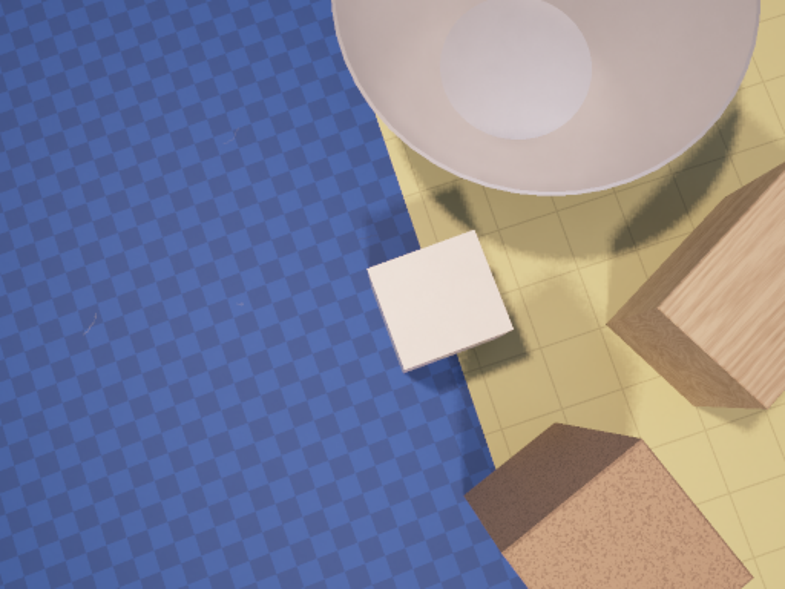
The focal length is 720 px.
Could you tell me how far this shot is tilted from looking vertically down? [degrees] about 8 degrees
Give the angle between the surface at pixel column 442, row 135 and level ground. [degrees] about 55 degrees
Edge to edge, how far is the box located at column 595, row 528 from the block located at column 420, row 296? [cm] about 4.5 centimeters
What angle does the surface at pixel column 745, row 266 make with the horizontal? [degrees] about 0 degrees
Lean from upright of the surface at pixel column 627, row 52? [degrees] about 36 degrees
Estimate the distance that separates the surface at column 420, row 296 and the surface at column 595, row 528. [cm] about 10.8 centimeters
